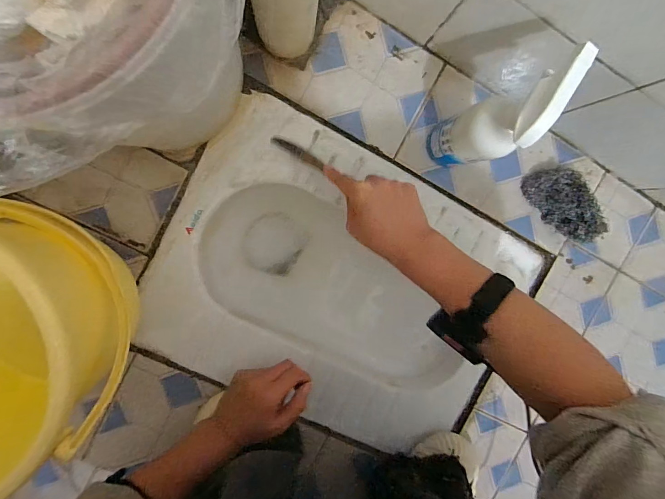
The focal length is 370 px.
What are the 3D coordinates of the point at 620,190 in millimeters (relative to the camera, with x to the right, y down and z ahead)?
(445, -90, 560)

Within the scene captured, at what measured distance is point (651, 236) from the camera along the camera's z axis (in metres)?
0.558

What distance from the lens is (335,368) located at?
0.562 meters

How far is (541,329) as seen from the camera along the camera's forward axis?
1.114 ft

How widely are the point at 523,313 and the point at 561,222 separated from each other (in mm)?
253

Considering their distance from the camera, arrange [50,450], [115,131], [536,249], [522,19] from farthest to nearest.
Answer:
[536,249] > [522,19] > [50,450] > [115,131]

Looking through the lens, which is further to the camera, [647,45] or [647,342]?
[647,342]

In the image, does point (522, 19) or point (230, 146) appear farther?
point (230, 146)

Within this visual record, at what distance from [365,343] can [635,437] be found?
0.414 meters

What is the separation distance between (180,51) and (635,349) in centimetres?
74.3

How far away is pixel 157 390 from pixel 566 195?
63.8 centimetres

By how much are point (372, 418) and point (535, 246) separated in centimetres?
35.8

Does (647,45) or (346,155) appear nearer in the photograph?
(647,45)

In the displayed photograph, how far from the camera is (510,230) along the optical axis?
54.6cm

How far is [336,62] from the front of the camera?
0.494 meters

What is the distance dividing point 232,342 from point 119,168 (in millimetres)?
282

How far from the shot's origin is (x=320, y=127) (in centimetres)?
50.6

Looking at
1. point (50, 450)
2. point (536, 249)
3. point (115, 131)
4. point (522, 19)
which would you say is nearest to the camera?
point (115, 131)

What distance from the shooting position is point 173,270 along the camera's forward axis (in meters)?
0.503

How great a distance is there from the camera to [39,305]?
272mm

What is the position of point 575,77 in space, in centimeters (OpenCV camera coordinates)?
(20.4, -14.4, 30.6)

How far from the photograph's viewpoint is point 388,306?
625 mm

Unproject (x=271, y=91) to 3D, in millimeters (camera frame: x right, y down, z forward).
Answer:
(-81, -211, 493)
